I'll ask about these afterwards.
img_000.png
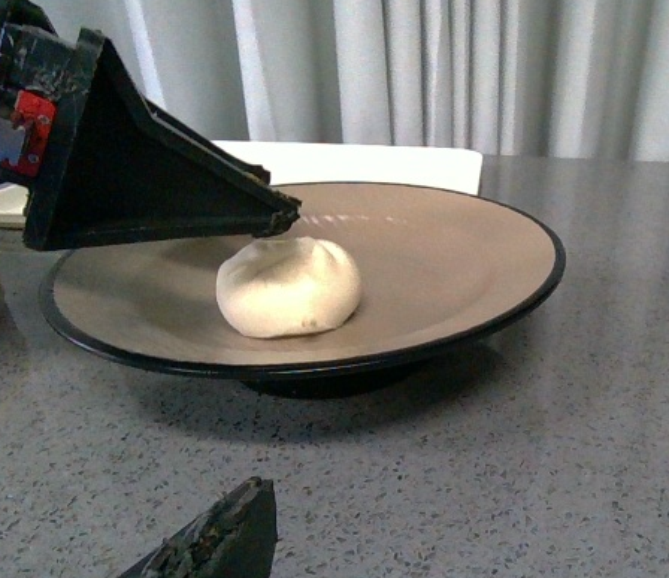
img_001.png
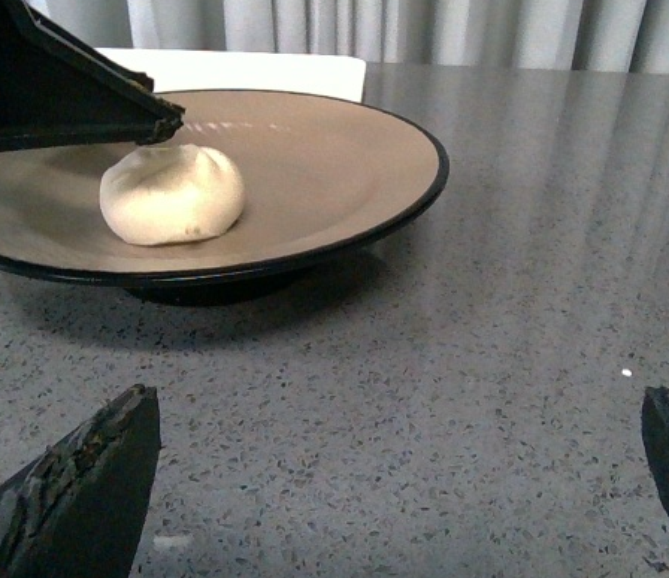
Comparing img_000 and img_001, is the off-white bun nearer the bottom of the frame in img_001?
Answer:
No.
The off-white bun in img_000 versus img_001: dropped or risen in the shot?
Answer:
Dropped.
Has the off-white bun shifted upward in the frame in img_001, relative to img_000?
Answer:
Yes.
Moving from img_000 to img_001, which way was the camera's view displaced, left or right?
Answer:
Right.
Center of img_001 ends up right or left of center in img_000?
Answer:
Right.
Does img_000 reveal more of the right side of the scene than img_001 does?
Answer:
No.
